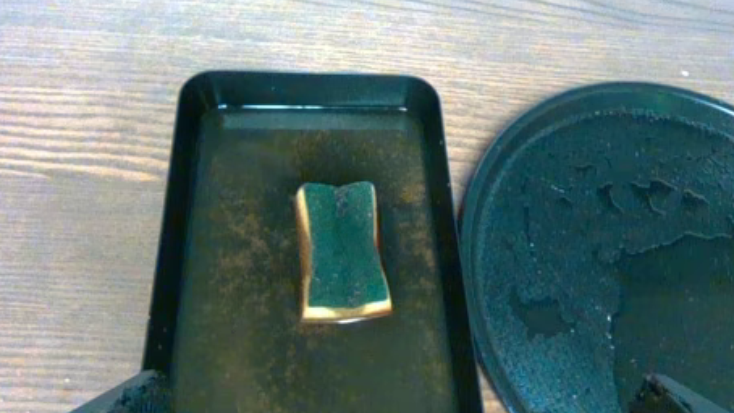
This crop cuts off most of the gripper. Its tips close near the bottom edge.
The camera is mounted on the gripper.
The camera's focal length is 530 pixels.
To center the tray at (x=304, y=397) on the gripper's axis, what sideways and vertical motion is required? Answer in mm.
60mm left, then 167mm down.
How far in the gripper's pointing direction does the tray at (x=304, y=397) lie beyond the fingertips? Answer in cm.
16.6cm.
